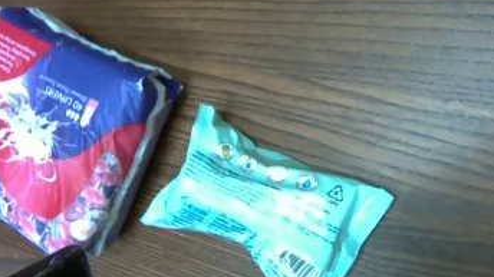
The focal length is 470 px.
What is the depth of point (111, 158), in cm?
26.6
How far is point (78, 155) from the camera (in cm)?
26.8
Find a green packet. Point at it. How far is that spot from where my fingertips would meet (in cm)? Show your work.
Where the fingertips would meet: pixel (313, 272), depth ≈ 9.5 cm
Green packet: pixel (247, 195), depth ≈ 26.3 cm
Forward = object depth − fingertip depth = 26.3 − 9.5 = 16.8 cm
Right of the fingertips ≈ -3.7 cm
Down from the fingertips ≈ 1.8 cm
Straight-line distance = √(forward² + right² + down²) = √(16.8² + (-3.7)² + 1.8²) = 17.3 cm
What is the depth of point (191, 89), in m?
0.318
